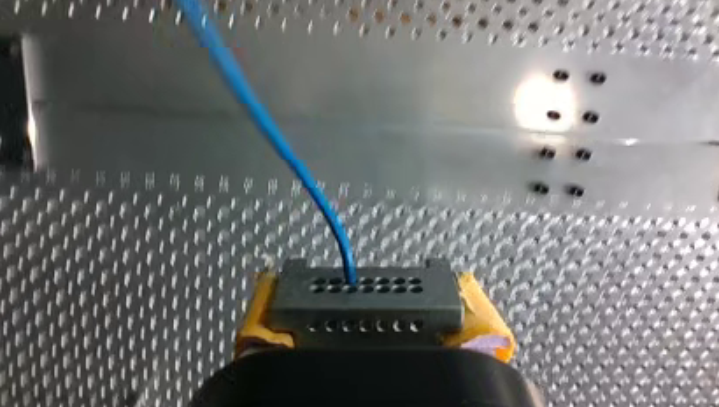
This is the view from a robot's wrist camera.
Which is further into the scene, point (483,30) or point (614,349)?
point (614,349)
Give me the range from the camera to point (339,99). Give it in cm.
42 centimetres
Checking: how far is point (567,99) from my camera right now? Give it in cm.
43 centimetres
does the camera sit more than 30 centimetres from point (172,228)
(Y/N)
Y
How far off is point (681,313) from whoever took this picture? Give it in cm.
48 centimetres
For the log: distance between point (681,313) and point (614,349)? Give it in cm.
7 centimetres
